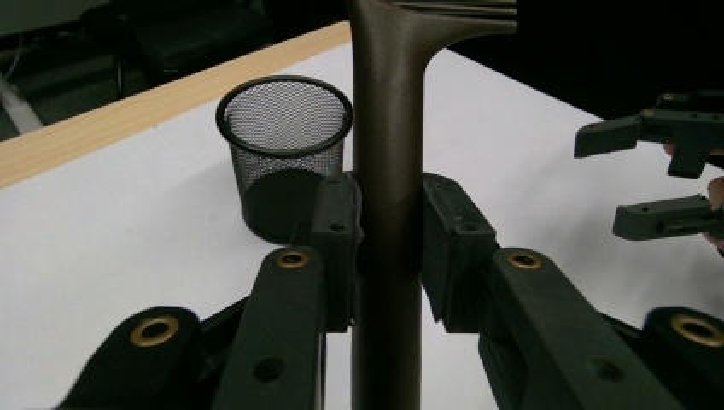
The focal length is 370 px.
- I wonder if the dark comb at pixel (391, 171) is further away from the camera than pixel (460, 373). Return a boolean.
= false
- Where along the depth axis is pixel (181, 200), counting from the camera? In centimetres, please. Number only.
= 31.2
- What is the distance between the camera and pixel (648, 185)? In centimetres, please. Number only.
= 37.5
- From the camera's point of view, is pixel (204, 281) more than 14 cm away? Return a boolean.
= true
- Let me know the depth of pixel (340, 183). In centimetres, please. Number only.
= 9.6
